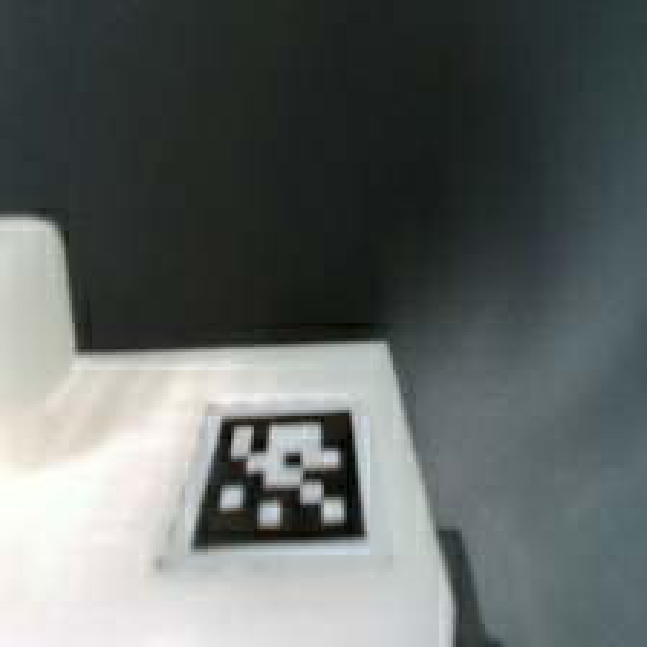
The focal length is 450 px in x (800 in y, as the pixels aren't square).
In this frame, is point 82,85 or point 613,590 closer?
point 82,85

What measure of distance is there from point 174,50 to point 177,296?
2.8 centimetres

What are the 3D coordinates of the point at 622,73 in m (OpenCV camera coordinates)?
(0.060, -0.028, 0.094)

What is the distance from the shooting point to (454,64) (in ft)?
0.302

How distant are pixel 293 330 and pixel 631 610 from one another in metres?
0.095

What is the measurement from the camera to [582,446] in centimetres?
10.7

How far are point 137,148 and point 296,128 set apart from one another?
0.105 ft

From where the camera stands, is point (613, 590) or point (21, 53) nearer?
point (21, 53)

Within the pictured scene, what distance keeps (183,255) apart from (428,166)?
0.172ft

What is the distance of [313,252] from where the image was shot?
0.097 m

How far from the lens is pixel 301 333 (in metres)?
0.100

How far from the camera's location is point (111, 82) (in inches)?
3.52

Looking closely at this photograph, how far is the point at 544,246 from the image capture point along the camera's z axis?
0.325ft

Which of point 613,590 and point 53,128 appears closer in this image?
point 53,128

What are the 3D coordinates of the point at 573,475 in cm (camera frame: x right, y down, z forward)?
(5.8, 2.1, 10.8)

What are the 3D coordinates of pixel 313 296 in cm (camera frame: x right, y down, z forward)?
(-0.3, -0.3, 9.8)

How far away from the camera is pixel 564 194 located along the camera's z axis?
3.84 inches

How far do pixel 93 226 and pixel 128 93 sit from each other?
17 mm

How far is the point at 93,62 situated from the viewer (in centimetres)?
8.9

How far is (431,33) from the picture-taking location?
0.091 metres

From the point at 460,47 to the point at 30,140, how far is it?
0.086 meters
